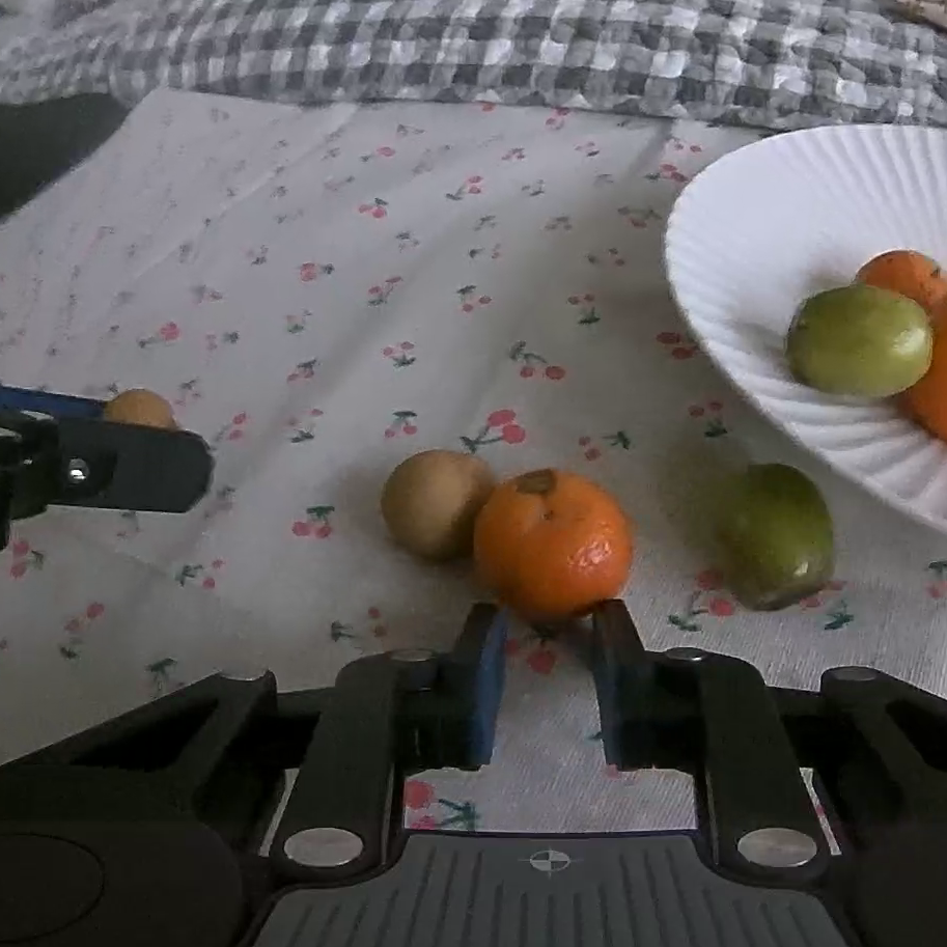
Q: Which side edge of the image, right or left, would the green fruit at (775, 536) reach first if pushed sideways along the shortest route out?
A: Right
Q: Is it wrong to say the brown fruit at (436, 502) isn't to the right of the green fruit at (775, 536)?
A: No
